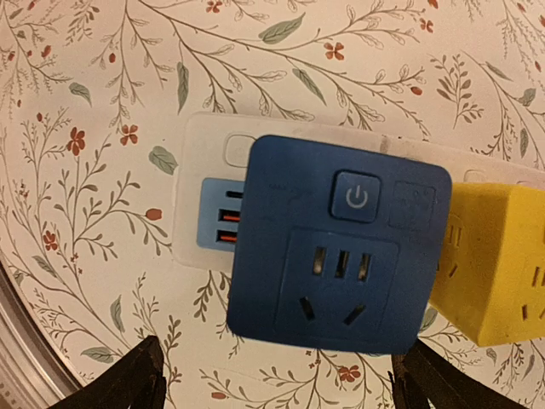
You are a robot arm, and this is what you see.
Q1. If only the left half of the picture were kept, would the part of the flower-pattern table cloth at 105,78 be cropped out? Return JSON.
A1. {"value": "no"}

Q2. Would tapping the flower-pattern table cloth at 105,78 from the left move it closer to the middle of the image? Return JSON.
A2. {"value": "yes"}

